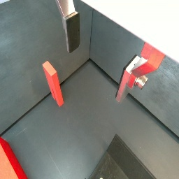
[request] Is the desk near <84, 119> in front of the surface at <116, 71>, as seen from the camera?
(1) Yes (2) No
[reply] 1
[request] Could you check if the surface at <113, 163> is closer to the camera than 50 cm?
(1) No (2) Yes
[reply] 2
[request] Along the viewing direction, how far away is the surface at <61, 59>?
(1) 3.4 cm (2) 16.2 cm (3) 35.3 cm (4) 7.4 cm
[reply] 3
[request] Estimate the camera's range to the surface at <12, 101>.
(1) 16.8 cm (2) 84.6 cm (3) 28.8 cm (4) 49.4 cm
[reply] 3
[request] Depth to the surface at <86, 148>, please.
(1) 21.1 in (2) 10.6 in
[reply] 2
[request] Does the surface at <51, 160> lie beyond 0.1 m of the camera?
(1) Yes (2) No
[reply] 1
